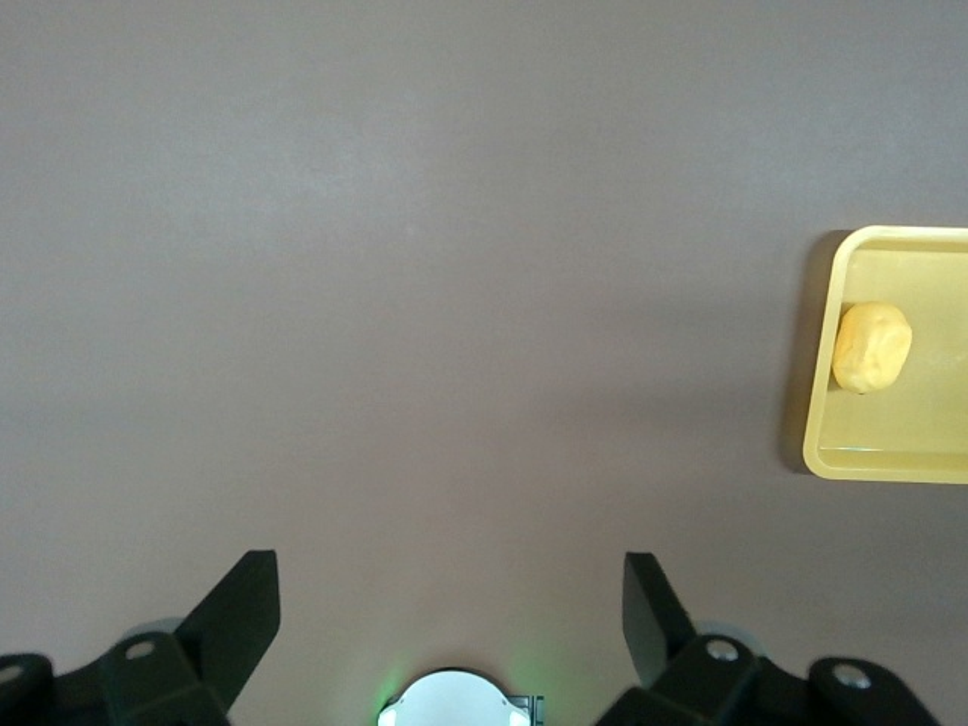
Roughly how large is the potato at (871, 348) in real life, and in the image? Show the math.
Real size ≈ 8.9 cm
Edge pixels: (860, 394), (883, 303)
Apparent size = √((883 − 860)² + (394 − 303)²) = 94 px
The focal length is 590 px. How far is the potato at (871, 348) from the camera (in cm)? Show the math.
Depth = focal length × real size / apparent size = 590 × 8.9 / 94 = 55.9 cm
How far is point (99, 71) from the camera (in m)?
0.57
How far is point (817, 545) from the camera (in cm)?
64.4
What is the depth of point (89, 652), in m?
0.72
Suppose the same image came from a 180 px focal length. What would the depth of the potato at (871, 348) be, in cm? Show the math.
Depth = focal length × real size / apparent size = 180 × 8.9 / 94 = 17.0 cm
